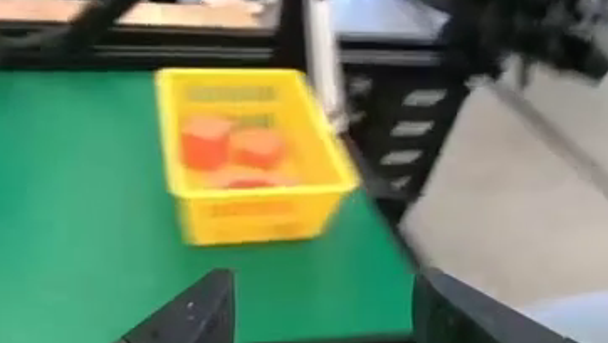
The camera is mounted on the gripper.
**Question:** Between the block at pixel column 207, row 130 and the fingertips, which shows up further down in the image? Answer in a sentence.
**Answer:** In the image, the fingertips appear further down.

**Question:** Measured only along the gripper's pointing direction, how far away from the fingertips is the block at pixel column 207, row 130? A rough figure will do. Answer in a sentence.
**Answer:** The approach depth from the fingertips to the block at pixel column 207, row 130 is about 31 cm.

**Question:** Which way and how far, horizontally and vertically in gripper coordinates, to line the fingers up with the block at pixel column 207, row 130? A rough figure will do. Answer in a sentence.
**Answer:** To center the block at pixel column 207, row 130 on the tool axis, the gripper moves 6 cm left and 3 cm down.

